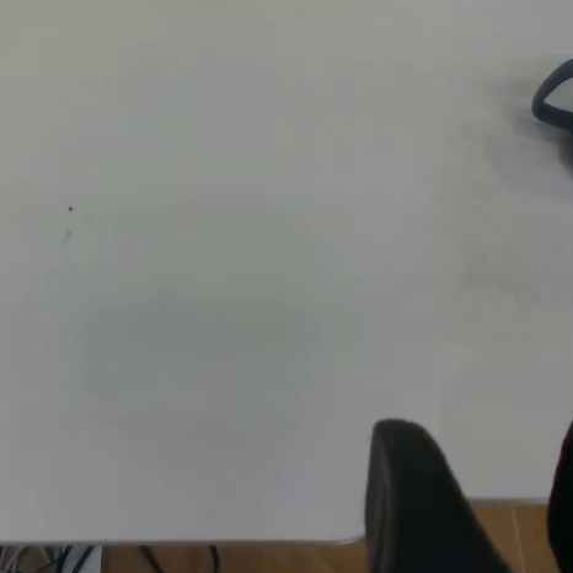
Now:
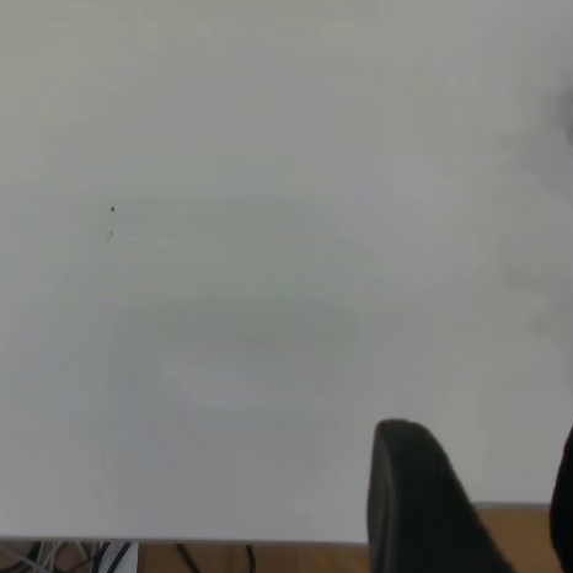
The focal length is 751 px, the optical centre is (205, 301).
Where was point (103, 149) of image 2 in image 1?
[62, 148]
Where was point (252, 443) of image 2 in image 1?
[212, 443]
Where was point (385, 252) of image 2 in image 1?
[343, 253]
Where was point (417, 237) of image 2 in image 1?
[374, 238]
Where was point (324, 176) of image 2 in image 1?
[283, 177]
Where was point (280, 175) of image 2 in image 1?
[240, 175]
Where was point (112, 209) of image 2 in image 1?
[69, 208]
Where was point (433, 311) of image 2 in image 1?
[390, 311]
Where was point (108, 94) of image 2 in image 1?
[67, 93]
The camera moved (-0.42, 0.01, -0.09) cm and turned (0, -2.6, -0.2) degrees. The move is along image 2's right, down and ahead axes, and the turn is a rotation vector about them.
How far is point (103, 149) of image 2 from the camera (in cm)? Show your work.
Same point in image 1: (62, 148)
Lens distortion: small
Corrected for the turn = (62, 148) rotated by (0, 2.6, 0.2) degrees = (98, 149)
Disparity in x = 98 - 103 = -5 px, too small to triangulate
Depth by eye ≈ 59.9 cm
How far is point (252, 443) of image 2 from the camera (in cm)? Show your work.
Same point in image 1: (212, 443)
Lens distortion: small
Corrected for the turn = (212, 443) rotated by (0, 2.6, 0.2) degrees = (246, 443)
Disparity in x = 246 - 252 = -6 px, too small to triangulate
Depth by eye ≈ 48.6 cm
